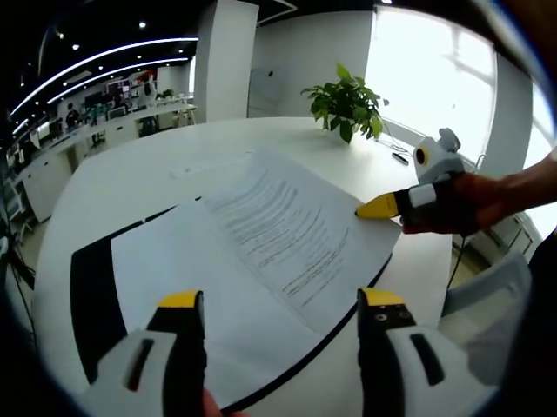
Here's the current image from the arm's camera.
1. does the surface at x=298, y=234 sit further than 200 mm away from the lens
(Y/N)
Y
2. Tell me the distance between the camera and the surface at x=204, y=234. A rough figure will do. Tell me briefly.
Close to 250 mm.
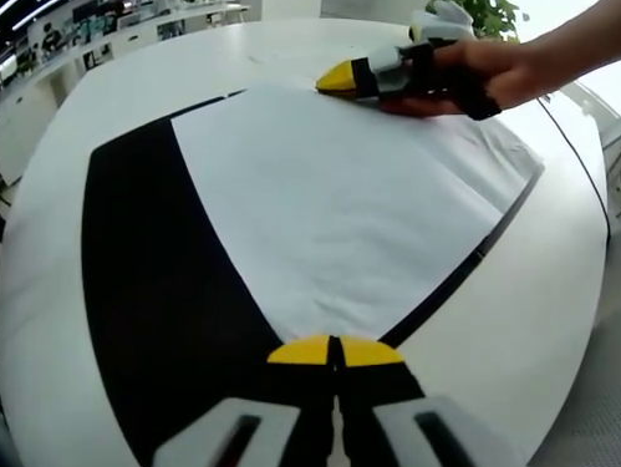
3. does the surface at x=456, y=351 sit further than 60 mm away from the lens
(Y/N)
Y
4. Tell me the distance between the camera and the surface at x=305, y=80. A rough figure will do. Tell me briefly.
Close to 301 mm.
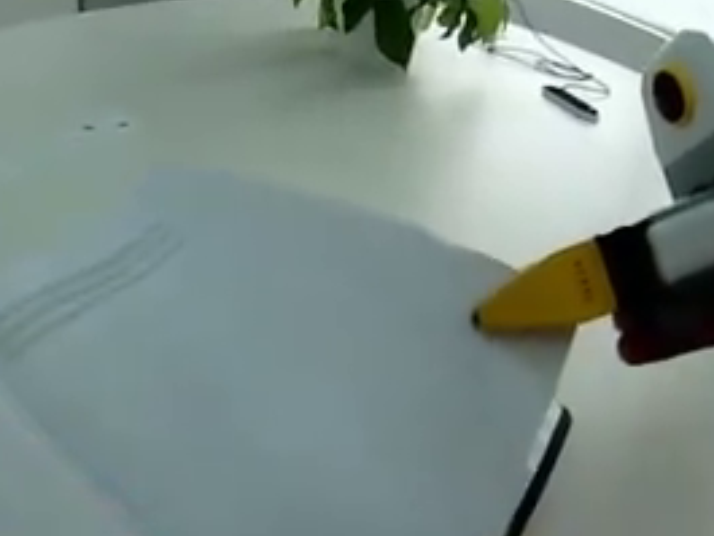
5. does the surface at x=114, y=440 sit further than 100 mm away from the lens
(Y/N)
Y
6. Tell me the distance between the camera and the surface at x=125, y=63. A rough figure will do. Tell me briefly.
Close to 686 mm.
